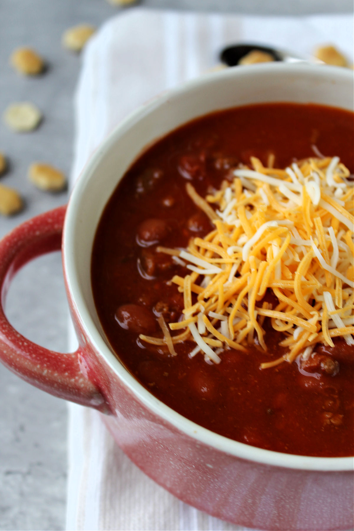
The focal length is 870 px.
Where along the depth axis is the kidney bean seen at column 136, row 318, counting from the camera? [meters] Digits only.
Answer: 0.317
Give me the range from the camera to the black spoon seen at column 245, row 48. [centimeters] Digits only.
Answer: 46.4
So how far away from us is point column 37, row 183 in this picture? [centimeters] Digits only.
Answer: 45.2
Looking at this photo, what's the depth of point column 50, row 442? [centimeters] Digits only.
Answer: 38.2
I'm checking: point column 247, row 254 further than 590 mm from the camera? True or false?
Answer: False.
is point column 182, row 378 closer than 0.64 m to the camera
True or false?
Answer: True.
